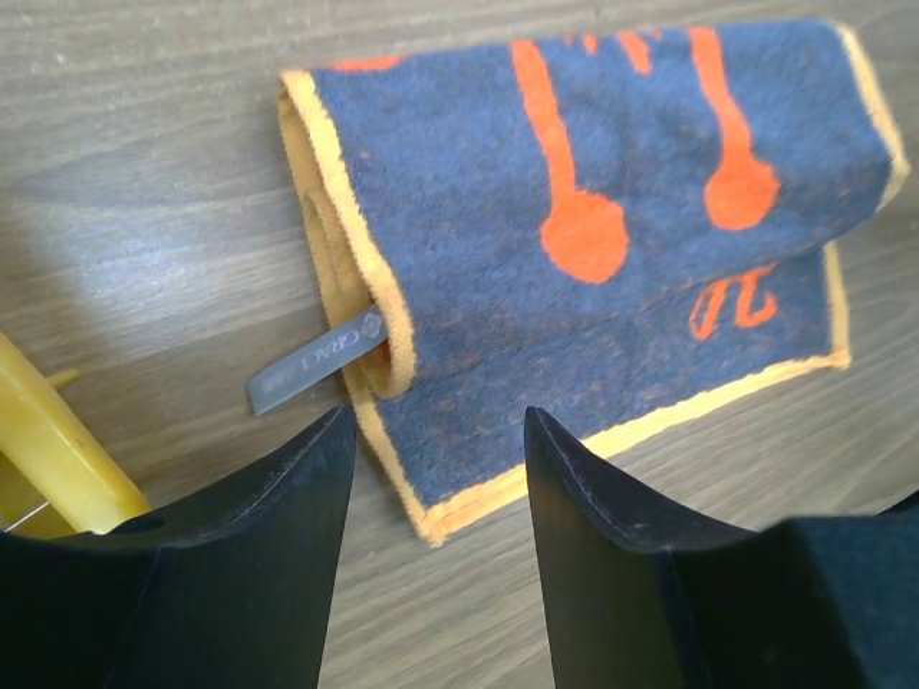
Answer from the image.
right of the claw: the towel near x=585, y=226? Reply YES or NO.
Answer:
YES.
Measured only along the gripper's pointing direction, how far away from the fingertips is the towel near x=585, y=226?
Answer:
9.2 centimetres forward.
